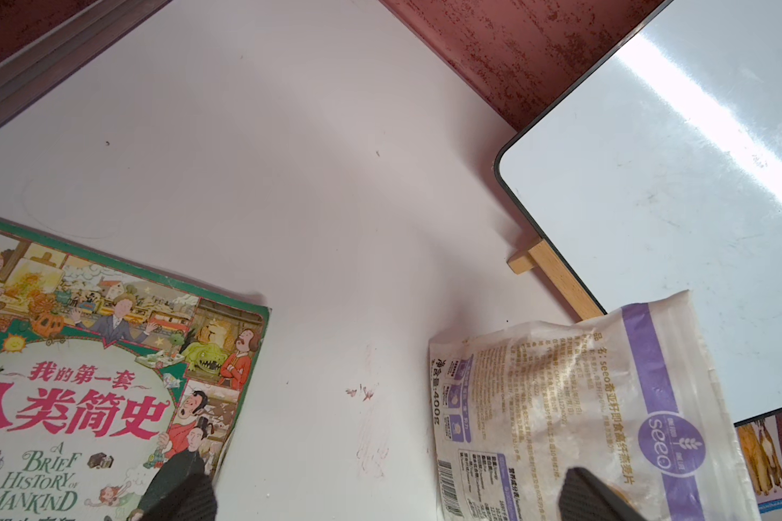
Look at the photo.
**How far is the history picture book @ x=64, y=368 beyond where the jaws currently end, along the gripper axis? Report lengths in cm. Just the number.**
11.2

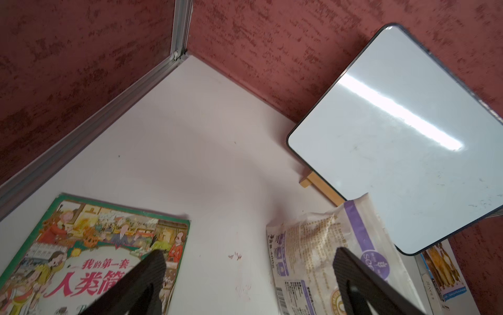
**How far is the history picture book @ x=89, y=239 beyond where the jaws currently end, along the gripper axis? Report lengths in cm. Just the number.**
10.7

